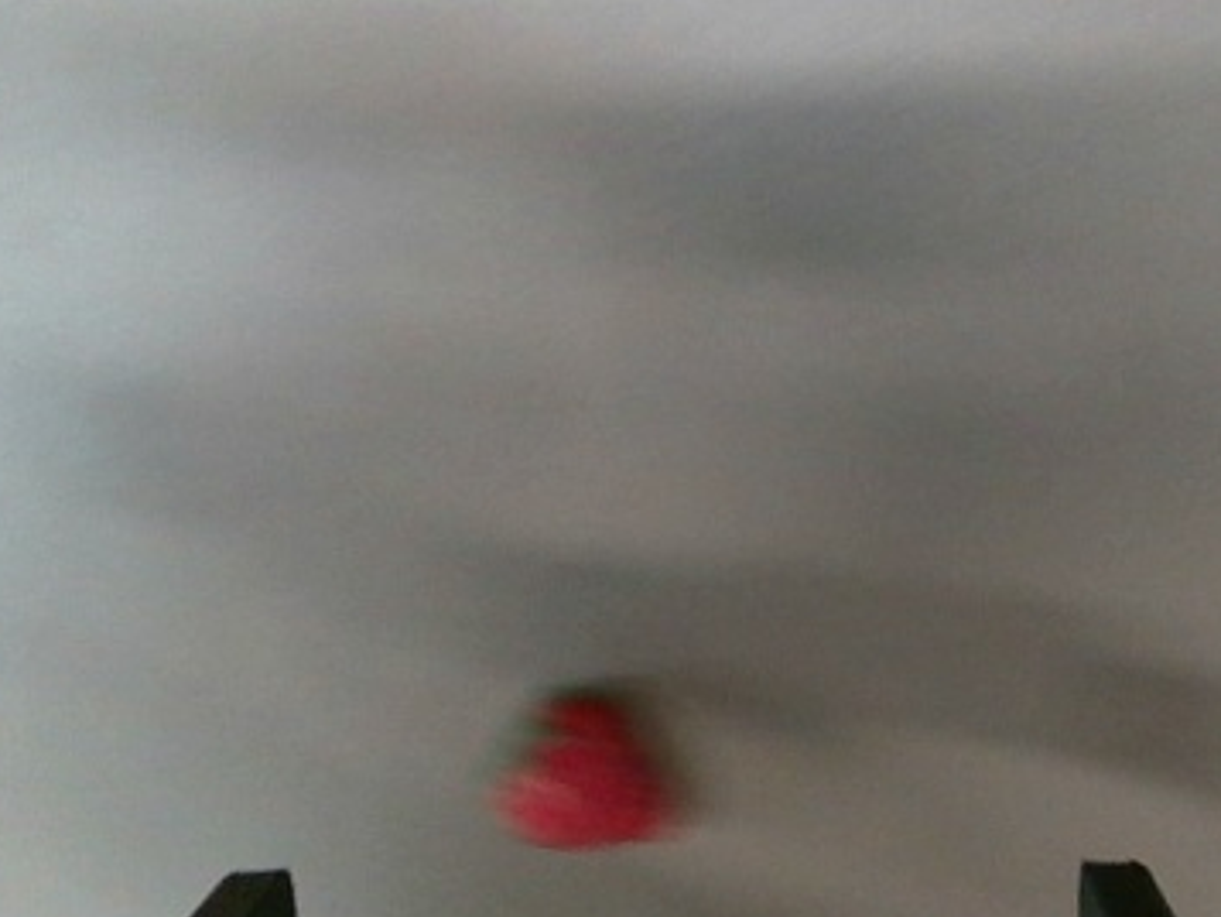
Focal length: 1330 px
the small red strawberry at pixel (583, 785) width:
1.3 inches
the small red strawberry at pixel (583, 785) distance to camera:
10.5 inches
